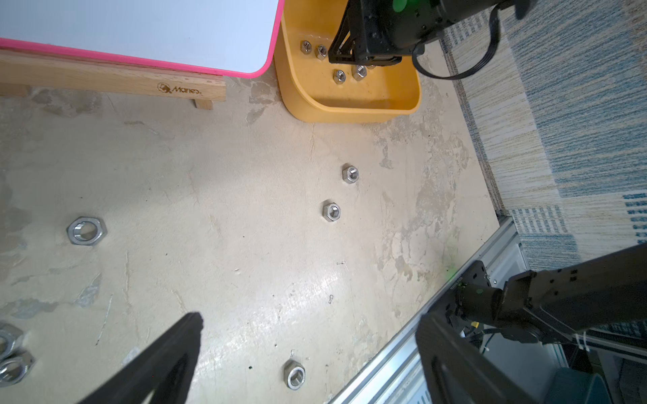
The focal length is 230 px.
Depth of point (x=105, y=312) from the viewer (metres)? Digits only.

0.209

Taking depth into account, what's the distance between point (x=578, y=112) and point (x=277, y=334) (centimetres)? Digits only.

67.8

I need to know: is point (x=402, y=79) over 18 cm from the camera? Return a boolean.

true

